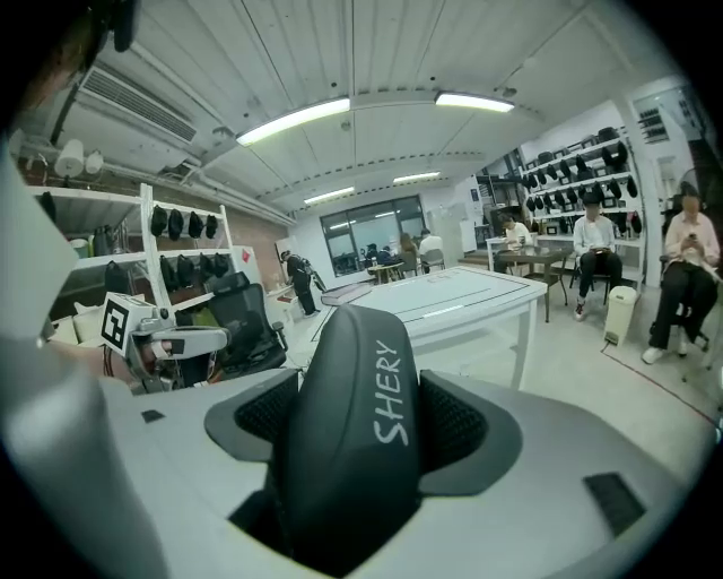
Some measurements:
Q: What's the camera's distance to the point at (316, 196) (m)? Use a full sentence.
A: The range from the camera to the point at (316, 196) is 3.741 meters.
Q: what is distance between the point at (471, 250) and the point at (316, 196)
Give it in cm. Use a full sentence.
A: As the crow flies, the point at (471, 250) to the point at (316, 196) is 517.3 centimeters.
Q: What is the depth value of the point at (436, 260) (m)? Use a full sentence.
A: The z-distance from the camera to the point at (436, 260) is 3.500 meters.
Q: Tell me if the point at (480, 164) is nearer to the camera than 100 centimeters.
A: no
